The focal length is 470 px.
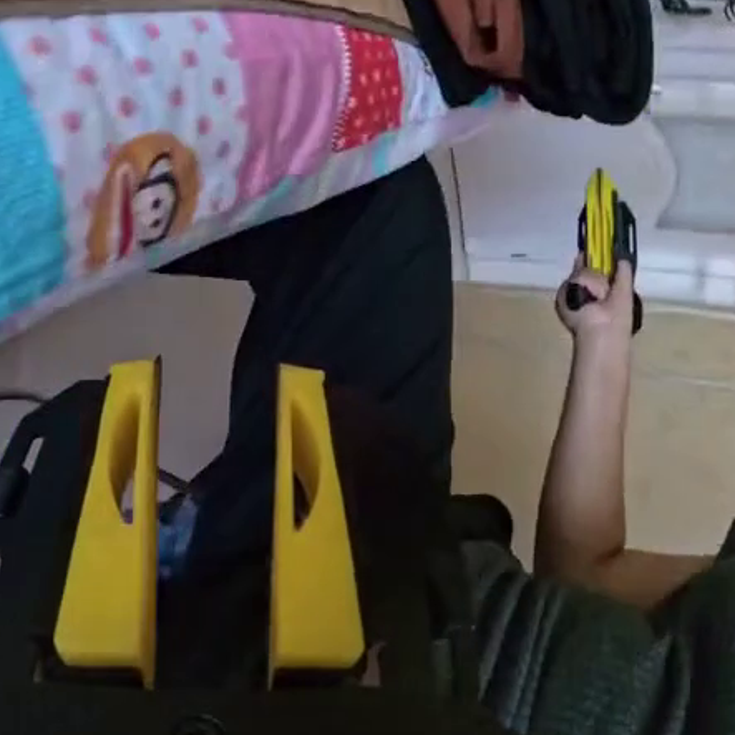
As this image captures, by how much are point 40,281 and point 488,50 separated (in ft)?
1.74

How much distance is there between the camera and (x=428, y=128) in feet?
1.59

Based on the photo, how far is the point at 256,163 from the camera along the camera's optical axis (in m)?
0.26

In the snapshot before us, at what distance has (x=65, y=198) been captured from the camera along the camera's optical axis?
15.8 cm

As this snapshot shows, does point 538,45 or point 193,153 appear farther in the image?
point 538,45

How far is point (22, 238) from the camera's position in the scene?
0.15 metres

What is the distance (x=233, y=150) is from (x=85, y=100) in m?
0.10

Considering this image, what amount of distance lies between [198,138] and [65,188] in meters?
0.08

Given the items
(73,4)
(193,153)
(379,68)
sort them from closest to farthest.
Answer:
(73,4), (193,153), (379,68)

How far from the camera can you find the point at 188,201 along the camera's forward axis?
0.23 m

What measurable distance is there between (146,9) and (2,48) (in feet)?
0.25

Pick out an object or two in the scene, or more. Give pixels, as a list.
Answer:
- black pants [354,311]

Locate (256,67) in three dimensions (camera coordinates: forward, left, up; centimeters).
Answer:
(22.6, 5.1, 16.8)

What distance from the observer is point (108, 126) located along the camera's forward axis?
0.16 meters

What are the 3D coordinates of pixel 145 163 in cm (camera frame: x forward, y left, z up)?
(18.9, 9.8, 9.8)

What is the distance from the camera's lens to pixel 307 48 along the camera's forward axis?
0.26 metres

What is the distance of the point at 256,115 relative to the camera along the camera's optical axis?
0.24 metres

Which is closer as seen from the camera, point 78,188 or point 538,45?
point 78,188
